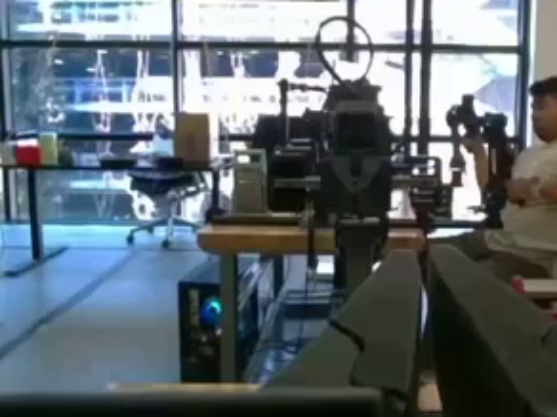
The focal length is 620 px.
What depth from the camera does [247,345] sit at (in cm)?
255.6

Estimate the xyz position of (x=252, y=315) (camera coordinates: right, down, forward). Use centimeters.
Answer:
(-10.0, 45.8, 275.5)

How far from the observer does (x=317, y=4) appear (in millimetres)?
4513

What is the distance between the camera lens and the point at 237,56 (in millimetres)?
4645

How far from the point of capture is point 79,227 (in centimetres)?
495.8

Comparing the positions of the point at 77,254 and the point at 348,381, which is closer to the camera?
the point at 348,381

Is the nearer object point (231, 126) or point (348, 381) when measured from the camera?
point (348, 381)

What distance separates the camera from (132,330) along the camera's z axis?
11.384ft

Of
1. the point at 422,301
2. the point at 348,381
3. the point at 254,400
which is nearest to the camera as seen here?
the point at 254,400

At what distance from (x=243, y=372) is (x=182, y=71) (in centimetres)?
287.5

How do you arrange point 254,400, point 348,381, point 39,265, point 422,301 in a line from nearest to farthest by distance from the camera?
1. point 254,400
2. point 348,381
3. point 422,301
4. point 39,265

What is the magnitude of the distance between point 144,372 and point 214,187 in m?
1.511

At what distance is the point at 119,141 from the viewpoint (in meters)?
4.812

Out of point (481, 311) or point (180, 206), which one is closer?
point (481, 311)

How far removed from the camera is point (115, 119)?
4822 mm

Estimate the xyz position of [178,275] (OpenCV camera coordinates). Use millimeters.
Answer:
(-653, 442, 4344)

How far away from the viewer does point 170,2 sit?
4.658 m

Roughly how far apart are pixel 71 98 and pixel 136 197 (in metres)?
0.882

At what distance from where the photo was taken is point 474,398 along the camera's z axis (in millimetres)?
75

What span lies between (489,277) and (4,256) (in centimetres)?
512.6

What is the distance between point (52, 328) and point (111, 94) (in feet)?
6.479

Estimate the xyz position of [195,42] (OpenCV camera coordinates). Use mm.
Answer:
(-602, -1240, 4669)

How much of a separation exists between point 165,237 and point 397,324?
16.199 feet
